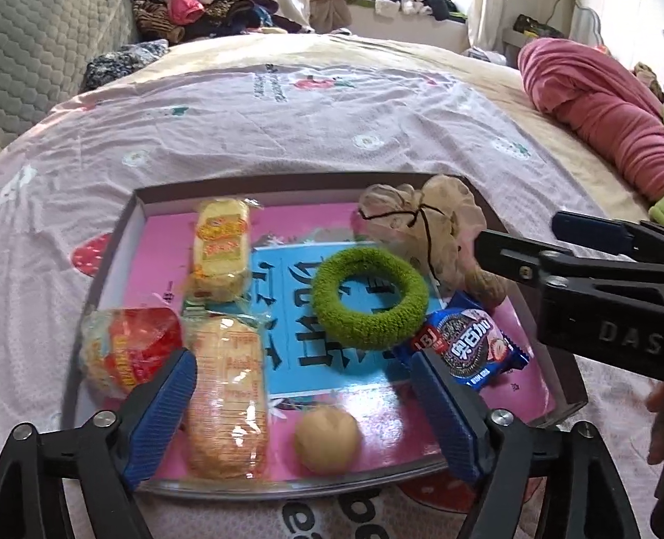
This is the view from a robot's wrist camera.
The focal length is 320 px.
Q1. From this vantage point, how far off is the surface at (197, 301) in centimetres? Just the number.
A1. 20.3

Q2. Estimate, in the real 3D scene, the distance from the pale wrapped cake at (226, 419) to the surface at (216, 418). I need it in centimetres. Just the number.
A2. 0.5

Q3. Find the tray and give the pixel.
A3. (102, 284)

